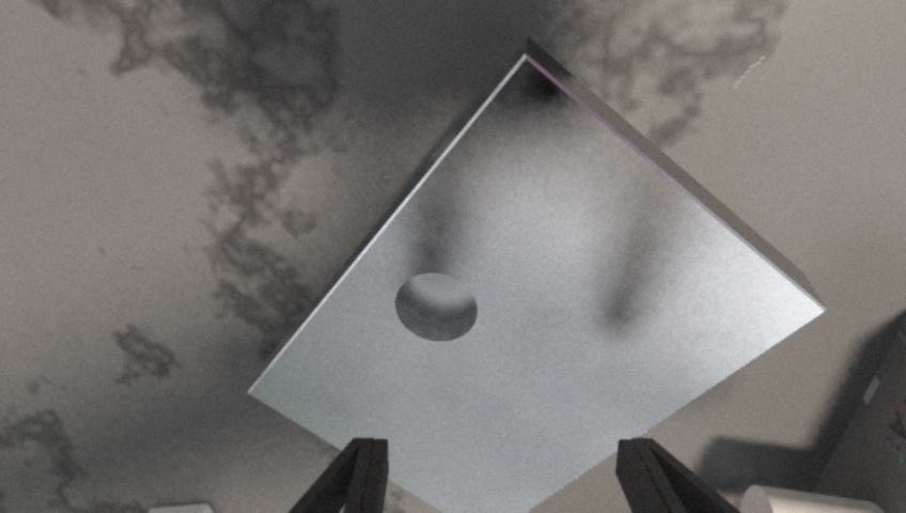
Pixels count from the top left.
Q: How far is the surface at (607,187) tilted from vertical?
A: 90 deg
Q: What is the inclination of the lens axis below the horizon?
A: 58 deg
